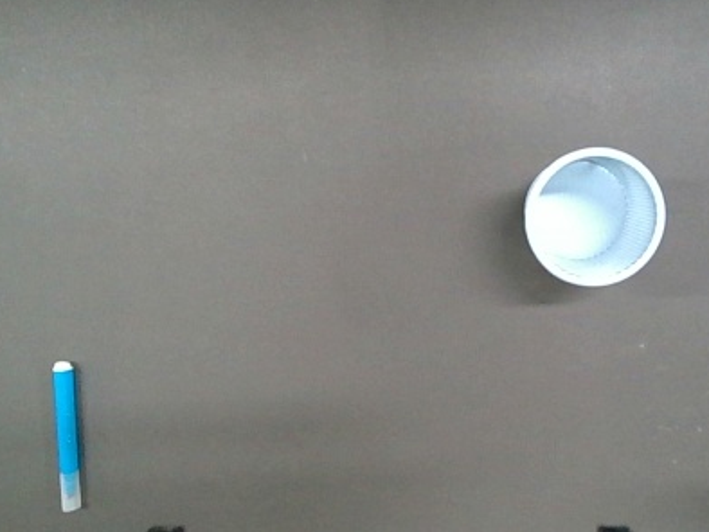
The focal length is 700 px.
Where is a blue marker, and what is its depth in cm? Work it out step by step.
Position in the image: (62, 374)
Opposite edges: (62, 361), (71, 510)
Apparent size = √((71 − 62)² + (510 − 361)²) = 149 px
True size ≈ 13.6 cm
Depth = focal length × true size / apparent size = 700 × 13.6 / 149 = 63.9 cm
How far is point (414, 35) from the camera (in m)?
0.540
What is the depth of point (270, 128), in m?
0.556
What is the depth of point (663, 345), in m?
0.564
